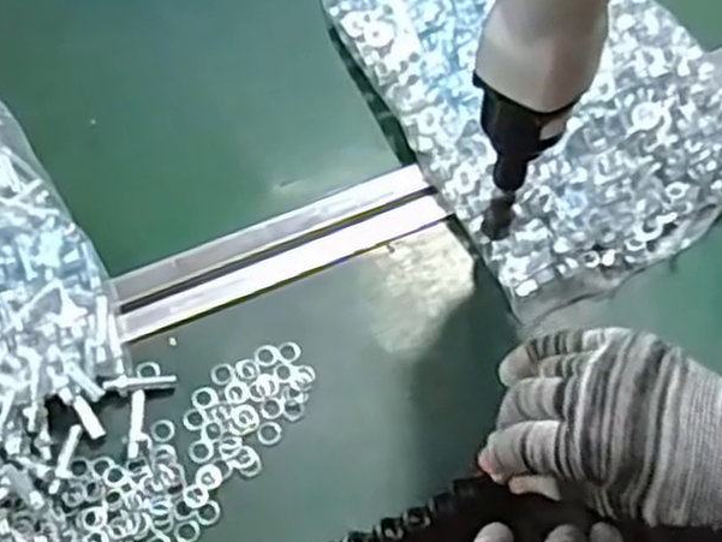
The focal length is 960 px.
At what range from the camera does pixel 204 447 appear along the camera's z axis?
495 millimetres

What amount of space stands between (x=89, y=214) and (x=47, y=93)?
11.4 cm

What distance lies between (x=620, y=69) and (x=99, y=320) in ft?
1.098

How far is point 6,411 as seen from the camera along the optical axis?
0.483 meters

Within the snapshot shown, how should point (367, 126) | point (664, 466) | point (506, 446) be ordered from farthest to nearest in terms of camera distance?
point (367, 126)
point (506, 446)
point (664, 466)

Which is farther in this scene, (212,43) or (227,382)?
(212,43)

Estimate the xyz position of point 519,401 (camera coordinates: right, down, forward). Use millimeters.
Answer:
(71, 58, 428)

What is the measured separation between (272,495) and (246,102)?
0.260 meters

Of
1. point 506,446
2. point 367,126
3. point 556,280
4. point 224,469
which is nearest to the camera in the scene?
point 506,446

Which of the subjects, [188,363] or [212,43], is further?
[212,43]

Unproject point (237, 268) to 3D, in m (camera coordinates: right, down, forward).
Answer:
(-0.071, -0.001, 0.545)

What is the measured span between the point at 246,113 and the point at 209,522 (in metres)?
0.262

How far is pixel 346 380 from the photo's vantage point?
51.6 cm

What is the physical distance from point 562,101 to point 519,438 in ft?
0.490

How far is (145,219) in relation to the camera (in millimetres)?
559

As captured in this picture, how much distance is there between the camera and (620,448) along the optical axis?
383 millimetres

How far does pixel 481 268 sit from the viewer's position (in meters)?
0.549

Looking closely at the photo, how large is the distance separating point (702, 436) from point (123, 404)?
285mm

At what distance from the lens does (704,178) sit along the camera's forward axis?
1.862ft

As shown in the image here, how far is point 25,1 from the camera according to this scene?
0.670m

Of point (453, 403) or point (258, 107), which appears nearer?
point (453, 403)

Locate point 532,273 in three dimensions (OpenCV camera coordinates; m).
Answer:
(0.096, 0.001, 0.539)

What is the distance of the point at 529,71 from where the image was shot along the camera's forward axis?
41.8 centimetres
